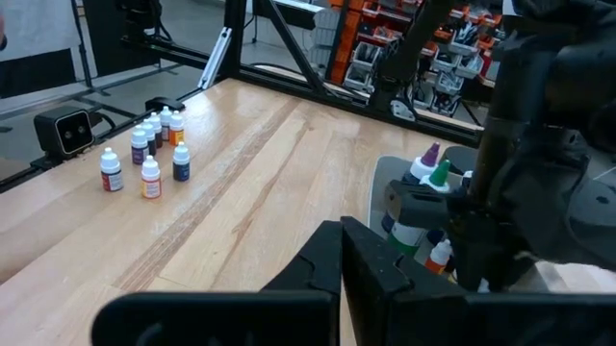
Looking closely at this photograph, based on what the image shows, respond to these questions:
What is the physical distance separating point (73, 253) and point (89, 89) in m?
2.529

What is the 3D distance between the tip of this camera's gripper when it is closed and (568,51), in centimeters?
16.8

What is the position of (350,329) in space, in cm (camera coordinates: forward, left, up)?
(26.0, -3.5, -13.0)

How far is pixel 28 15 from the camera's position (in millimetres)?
1719

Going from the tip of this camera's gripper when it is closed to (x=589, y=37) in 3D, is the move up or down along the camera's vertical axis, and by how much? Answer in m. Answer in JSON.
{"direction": "up", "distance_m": 0.093}

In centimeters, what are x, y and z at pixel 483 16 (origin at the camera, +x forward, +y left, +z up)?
(184.3, -104.3, 94.5)

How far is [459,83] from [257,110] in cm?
187.4

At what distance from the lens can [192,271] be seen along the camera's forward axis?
0.273 metres

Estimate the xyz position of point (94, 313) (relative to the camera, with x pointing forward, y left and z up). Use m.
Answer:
(0.226, 0.158, -0.103)

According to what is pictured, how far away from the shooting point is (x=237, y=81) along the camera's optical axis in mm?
721

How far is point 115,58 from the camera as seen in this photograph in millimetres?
2409

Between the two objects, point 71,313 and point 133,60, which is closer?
point 71,313

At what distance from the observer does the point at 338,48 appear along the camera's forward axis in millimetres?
2418

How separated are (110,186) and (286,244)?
0.199 metres

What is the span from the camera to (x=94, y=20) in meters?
2.114

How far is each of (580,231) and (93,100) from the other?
267.0 cm

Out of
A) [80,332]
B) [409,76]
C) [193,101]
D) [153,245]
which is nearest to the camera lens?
[80,332]

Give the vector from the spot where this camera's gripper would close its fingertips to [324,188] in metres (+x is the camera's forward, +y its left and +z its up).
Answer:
(0.317, -0.010, -0.001)

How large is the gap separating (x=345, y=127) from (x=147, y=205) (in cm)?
40.6

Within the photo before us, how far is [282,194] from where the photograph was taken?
396 millimetres

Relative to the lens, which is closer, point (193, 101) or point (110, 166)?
point (110, 166)

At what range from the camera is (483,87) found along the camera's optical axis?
2.149 meters

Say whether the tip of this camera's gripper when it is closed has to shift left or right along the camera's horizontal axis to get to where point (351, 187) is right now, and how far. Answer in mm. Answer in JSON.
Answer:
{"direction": "right", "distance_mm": 50}

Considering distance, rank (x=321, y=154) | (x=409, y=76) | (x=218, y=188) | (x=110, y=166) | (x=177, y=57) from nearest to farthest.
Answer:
(x=110, y=166) → (x=218, y=188) → (x=321, y=154) → (x=409, y=76) → (x=177, y=57)

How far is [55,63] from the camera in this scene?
6.419 feet

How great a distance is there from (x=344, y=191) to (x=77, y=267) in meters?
0.303

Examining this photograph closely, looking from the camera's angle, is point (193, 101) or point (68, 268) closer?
point (68, 268)
